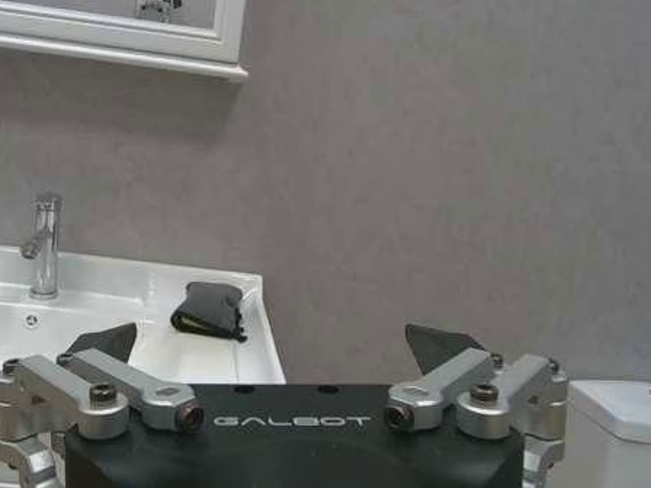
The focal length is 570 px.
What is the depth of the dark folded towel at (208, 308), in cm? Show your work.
Physical size ≈ 10.8 cm
Opposite edges: (181, 304), (241, 314)
Size in the image = √((241 - 181)² + (314 - 304)²) = 61 px
Depth = focal length · physical size / size in the image = 570 · 10.8 / 61 = 100.9 cm
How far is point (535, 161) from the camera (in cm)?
111.9
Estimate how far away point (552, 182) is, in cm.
112.6
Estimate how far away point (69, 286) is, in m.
1.074
